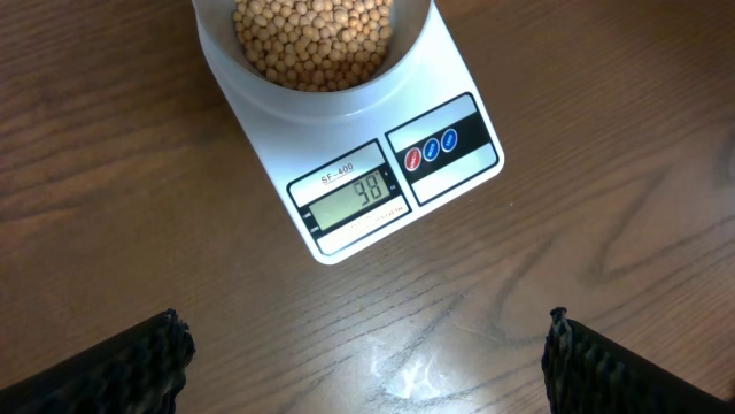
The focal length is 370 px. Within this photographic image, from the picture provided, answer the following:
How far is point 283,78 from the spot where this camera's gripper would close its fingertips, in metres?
0.168

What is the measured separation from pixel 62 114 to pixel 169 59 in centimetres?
7.6

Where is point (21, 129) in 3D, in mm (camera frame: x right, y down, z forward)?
(-224, -50, 236)

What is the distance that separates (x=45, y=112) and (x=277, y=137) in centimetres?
15.2

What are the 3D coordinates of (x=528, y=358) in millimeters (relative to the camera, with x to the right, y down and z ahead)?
(121, 115, 284)

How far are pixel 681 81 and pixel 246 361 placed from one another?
40.3 centimetres

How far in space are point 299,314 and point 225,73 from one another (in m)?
0.161

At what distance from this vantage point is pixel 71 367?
64 mm

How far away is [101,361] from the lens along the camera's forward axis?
0.221ft

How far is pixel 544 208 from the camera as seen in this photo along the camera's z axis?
286 mm

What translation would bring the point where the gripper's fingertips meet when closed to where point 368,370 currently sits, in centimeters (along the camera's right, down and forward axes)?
(-0.1, 8.3, 17.1)

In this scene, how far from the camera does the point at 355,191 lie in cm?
24.7

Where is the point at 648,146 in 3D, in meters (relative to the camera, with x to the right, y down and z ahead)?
(0.225, -0.049, 0.299)

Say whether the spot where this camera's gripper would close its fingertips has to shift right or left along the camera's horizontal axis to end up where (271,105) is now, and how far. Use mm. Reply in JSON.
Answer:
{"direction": "left", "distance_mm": 53}

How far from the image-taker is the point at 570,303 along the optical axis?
289mm

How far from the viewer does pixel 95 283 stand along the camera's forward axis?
24.2cm

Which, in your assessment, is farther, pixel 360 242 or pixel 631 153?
pixel 631 153

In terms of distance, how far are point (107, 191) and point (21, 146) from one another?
58mm

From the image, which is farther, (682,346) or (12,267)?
(682,346)

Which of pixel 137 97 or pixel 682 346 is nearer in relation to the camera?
pixel 137 97

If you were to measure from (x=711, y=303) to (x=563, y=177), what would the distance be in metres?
0.169

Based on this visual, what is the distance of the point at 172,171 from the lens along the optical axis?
0.249 meters

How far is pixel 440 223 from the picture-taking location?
0.901 ft

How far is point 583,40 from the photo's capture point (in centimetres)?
29.2

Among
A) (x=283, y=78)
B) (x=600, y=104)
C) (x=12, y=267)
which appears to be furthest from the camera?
(x=600, y=104)

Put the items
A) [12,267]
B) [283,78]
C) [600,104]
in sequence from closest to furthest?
[283,78] → [12,267] → [600,104]

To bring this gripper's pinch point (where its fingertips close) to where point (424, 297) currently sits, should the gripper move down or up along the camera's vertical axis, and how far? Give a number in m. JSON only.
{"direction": "down", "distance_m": 0.032}
